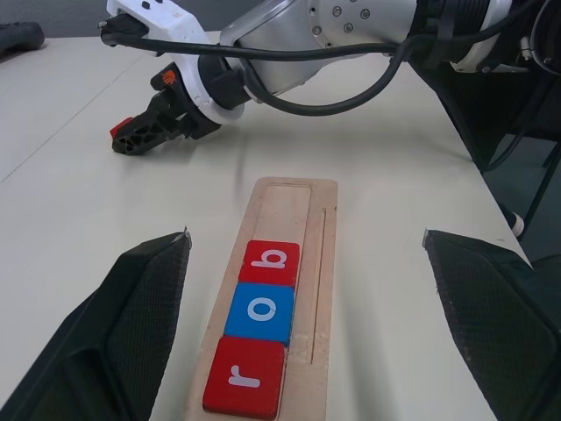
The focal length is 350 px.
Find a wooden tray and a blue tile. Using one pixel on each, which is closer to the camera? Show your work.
Wooden tray: pixel (289, 210), depth ~ 23.0 cm
Blue tile: pixel (259, 315), depth ~ 16.6 cm
Comparison: 16.6 < 23.0
Closer to the camera: blue tile
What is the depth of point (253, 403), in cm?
13.7
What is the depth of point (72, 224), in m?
0.240
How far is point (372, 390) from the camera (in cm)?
15.0
